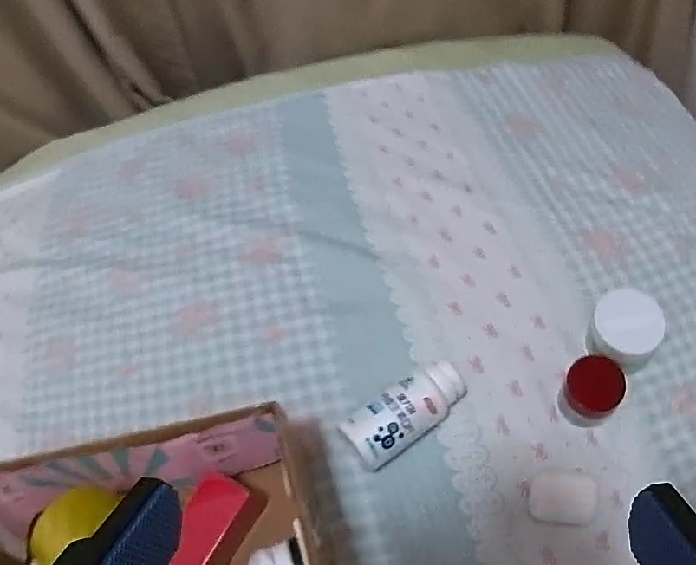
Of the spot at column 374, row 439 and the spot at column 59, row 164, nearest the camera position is the spot at column 374, row 439.
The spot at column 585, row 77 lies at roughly 69.9cm from the camera.
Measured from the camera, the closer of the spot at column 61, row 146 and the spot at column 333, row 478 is the spot at column 333, row 478.
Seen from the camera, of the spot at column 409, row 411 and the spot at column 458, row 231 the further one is the spot at column 458, row 231.
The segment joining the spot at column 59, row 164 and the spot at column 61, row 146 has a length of 5.9cm.
